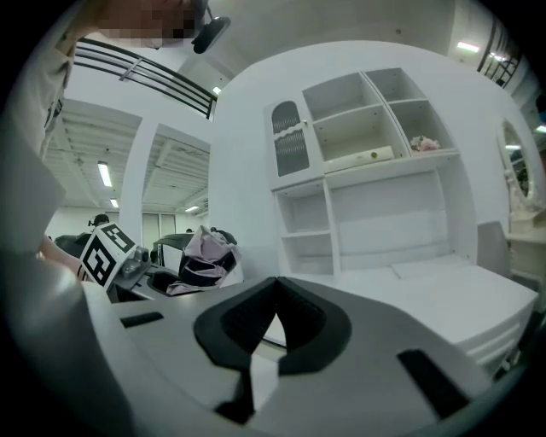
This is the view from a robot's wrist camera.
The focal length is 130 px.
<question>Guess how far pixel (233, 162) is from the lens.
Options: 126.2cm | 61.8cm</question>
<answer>126.2cm</answer>
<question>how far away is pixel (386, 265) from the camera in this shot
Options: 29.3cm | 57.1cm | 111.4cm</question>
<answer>57.1cm</answer>
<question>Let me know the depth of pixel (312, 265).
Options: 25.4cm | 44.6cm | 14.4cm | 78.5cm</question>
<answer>78.5cm</answer>
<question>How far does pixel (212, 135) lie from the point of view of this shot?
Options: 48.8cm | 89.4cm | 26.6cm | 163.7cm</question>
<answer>163.7cm</answer>
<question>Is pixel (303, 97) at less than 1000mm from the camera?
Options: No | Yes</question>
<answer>Yes</answer>
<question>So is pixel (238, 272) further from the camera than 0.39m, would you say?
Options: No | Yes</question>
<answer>Yes</answer>
